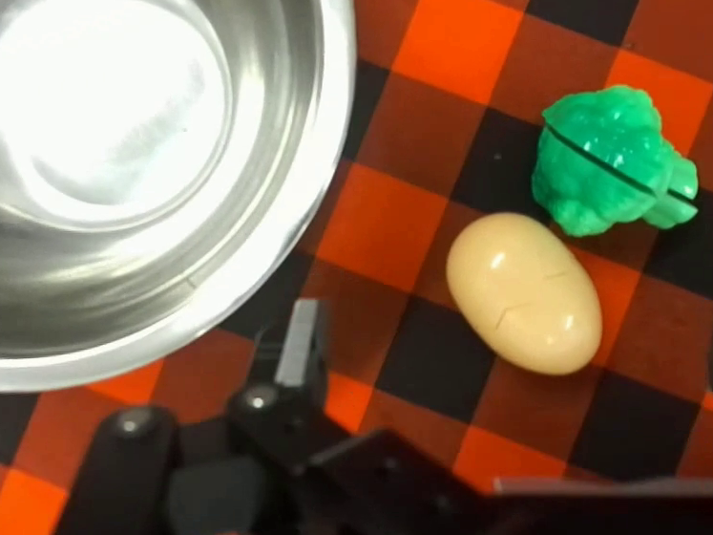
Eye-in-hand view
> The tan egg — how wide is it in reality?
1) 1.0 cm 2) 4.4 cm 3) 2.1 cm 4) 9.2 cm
2
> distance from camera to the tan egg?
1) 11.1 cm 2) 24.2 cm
2
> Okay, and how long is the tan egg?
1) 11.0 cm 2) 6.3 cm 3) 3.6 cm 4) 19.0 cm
2
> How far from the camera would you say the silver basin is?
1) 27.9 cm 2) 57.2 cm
1
